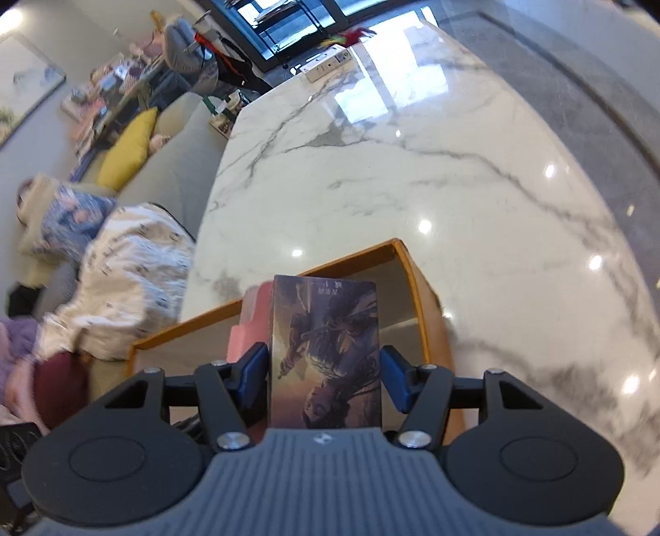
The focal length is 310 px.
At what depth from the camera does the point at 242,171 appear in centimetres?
57.5

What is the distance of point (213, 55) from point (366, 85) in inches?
60.68

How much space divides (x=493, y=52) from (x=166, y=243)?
1.54m

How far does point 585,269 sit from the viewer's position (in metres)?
0.19

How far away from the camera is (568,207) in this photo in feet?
0.71

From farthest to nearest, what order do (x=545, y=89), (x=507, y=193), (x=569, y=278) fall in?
(x=545, y=89) > (x=507, y=193) > (x=569, y=278)

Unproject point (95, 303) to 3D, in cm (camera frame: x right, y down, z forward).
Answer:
(-64.7, 7.6, 69.2)

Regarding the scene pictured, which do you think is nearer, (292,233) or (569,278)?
(569,278)

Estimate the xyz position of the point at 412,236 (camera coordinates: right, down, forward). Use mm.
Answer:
(88, -41, 302)

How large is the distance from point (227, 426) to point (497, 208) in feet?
0.96

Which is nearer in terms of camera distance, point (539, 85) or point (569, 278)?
point (569, 278)

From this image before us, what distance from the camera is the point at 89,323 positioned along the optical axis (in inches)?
24.68

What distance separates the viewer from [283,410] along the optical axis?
0.370ft

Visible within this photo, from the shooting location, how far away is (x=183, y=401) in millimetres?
79

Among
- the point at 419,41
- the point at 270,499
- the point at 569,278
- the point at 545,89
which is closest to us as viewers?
the point at 270,499

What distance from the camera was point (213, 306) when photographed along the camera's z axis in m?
0.43

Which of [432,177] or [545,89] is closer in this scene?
[432,177]

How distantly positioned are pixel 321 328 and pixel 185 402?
2.52 inches

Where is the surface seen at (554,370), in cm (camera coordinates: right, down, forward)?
(17.3, 7.1, 17.8)

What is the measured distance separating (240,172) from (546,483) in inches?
24.90

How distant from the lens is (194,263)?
51.8cm

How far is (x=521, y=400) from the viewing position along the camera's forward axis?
0.07m

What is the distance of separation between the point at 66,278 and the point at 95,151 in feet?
3.43
